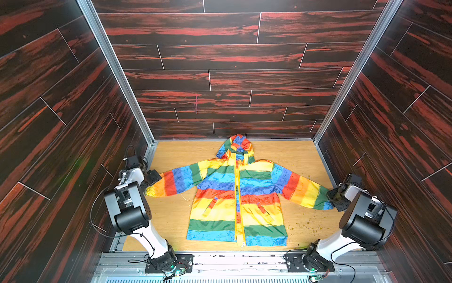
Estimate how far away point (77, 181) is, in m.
0.642
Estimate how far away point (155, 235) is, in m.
0.597
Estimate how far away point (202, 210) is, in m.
0.904
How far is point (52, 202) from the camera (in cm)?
55.1
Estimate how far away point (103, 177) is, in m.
0.791
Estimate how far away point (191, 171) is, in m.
1.062
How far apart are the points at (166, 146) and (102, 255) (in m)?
0.690
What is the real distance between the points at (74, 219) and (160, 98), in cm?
69.7
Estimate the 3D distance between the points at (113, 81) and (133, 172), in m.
0.552
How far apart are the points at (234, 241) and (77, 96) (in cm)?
88.0
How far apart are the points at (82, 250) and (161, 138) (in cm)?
77.4
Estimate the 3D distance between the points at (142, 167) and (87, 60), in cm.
48.3
